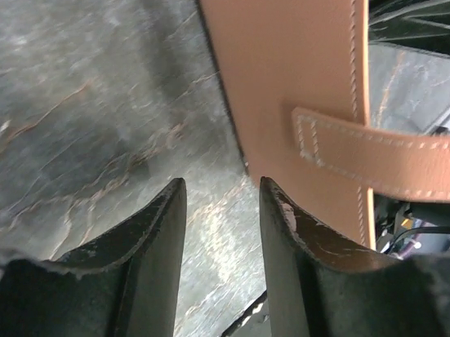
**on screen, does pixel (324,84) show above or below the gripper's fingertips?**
Above

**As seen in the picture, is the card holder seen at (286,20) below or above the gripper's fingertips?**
Above

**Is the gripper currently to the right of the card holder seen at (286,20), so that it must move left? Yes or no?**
No

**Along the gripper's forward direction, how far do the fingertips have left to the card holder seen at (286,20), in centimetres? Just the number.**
2.1

